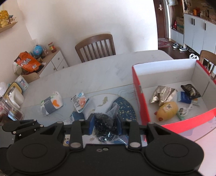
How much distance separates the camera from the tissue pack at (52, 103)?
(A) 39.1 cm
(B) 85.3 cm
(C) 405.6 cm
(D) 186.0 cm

(A) 39.1 cm

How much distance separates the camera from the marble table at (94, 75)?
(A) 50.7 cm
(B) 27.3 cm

(A) 50.7 cm

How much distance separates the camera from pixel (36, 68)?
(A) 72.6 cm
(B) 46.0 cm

(A) 72.6 cm

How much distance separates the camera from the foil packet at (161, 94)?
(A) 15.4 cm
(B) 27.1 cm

(B) 27.1 cm

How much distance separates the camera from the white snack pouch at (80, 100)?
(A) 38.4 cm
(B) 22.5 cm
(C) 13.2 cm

(A) 38.4 cm

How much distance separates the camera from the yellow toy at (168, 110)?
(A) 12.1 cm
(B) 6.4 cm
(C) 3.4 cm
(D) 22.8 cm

(D) 22.8 cm

